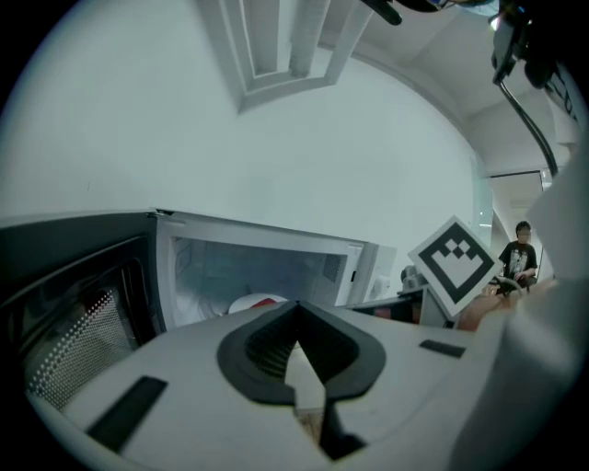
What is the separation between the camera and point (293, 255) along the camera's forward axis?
0.471 meters

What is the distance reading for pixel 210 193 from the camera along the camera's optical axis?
60.0cm

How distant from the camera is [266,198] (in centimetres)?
66.7

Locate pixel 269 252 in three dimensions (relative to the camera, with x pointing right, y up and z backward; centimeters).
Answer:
(-9.3, -6.4, -48.1)

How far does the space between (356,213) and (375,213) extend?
135 millimetres

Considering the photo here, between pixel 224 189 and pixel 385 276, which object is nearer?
pixel 385 276

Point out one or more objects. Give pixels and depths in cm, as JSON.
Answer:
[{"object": "plate", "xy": [242, 301], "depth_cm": 28.4}]

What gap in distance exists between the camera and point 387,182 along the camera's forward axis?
0.750 metres

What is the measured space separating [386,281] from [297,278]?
0.842 ft

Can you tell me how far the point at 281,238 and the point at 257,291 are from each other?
0.928ft

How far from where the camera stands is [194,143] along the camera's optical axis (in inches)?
15.46

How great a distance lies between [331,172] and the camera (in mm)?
698

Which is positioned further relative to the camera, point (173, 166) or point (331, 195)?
point (331, 195)

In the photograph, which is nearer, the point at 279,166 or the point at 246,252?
the point at 246,252

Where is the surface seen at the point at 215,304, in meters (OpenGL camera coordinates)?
(-0.176, -0.156, -0.263)

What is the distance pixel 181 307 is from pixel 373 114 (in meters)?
1.344

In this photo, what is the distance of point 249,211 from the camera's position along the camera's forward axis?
2.163ft

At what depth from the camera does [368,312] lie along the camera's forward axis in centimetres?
11.3
